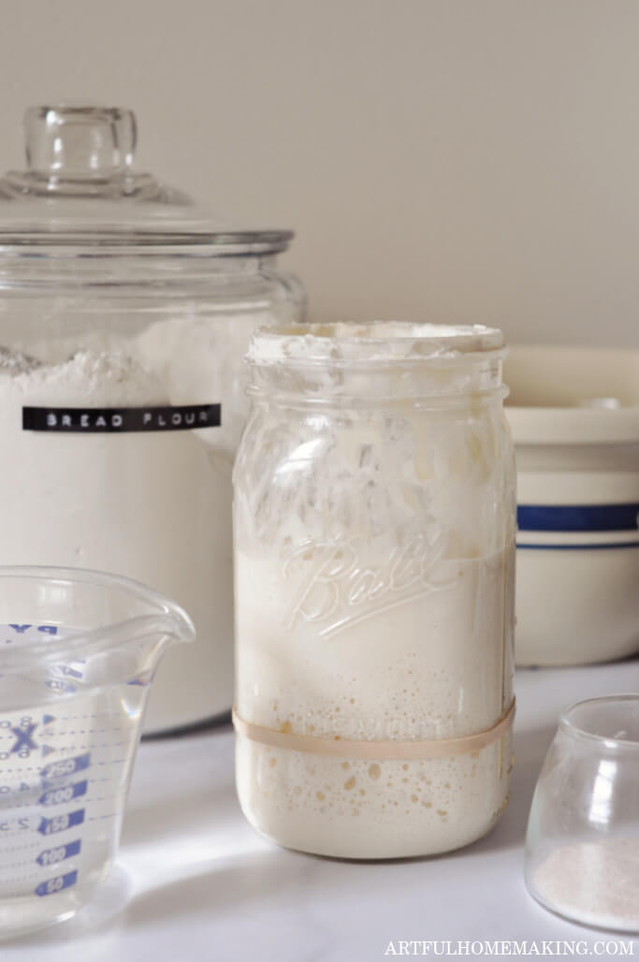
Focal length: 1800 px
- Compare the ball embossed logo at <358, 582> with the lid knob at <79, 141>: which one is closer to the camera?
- The ball embossed logo
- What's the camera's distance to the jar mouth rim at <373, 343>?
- 58.8 cm
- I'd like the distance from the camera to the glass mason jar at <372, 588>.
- 59.3 cm
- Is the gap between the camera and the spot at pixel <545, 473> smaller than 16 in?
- No
